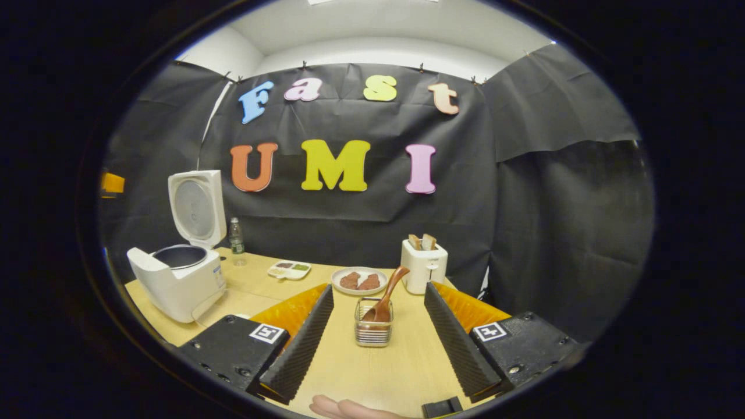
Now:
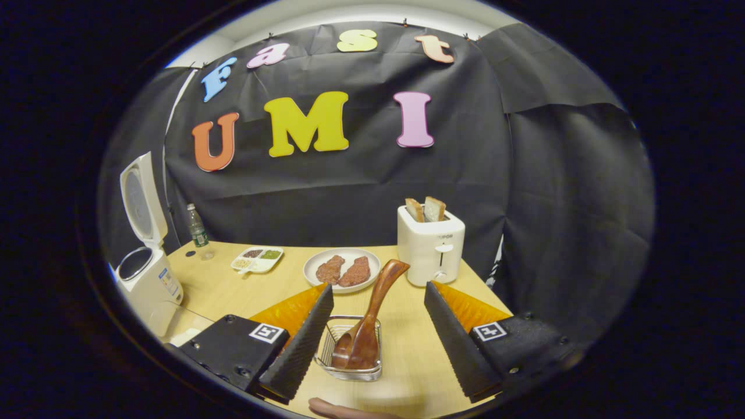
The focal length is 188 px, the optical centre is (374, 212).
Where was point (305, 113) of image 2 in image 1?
[335, 156]
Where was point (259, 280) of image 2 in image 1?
[292, 285]
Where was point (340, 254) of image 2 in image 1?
[357, 271]
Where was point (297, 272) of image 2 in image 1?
[324, 280]
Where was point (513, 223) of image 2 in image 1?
[496, 256]
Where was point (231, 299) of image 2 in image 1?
[268, 297]
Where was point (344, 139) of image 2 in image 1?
[364, 183]
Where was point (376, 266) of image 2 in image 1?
[385, 280]
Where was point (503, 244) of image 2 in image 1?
[489, 274]
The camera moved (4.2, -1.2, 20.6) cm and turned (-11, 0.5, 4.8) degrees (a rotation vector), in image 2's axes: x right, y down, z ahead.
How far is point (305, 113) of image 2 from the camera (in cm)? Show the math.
In image 1: (335, 156)
Lens distortion: too large to triangulate
Depth ≈ 64.8 cm
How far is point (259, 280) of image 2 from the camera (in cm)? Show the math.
In image 1: (292, 285)
Lens distortion: too large to triangulate
Depth ≈ 40.7 cm
